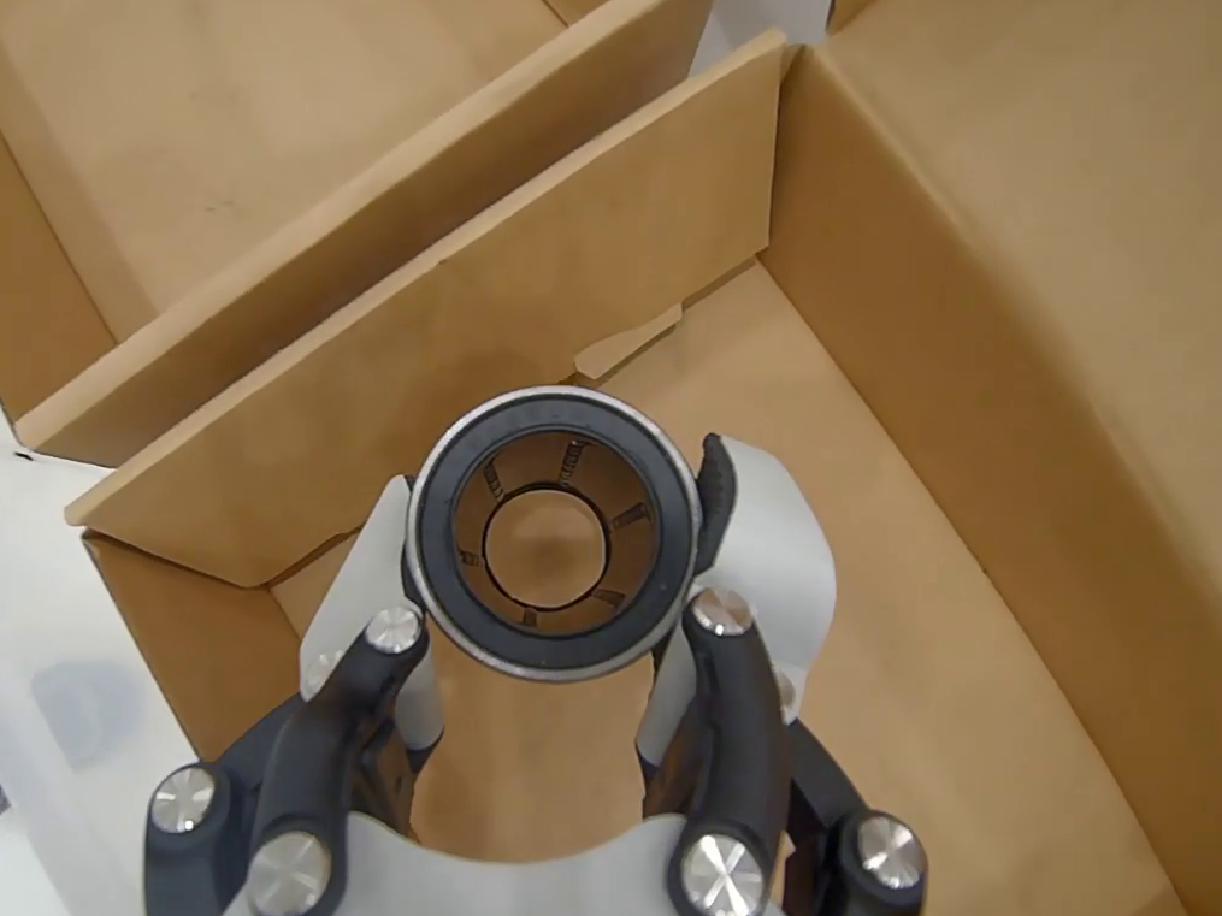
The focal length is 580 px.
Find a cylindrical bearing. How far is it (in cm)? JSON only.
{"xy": [580, 445], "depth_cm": 10.1}
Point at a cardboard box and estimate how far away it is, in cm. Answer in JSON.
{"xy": [169, 114], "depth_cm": 20.9}
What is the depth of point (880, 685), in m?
0.173
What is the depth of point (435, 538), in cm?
9.6
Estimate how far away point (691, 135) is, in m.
0.131
